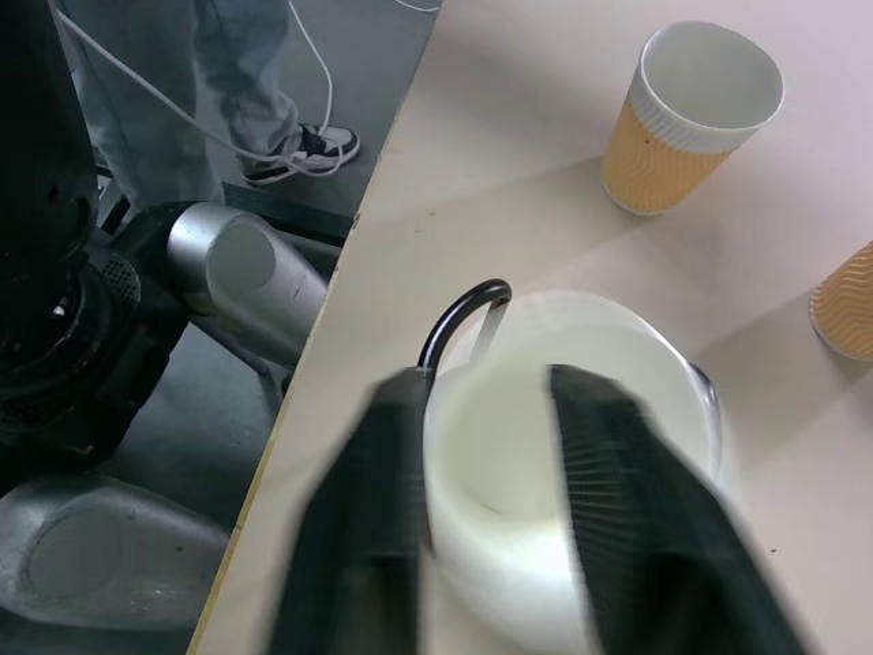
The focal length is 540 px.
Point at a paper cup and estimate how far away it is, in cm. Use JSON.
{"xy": [704, 92], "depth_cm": 28.7}
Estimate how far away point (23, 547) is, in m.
0.346
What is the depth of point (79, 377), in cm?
34.7
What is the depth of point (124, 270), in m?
0.381
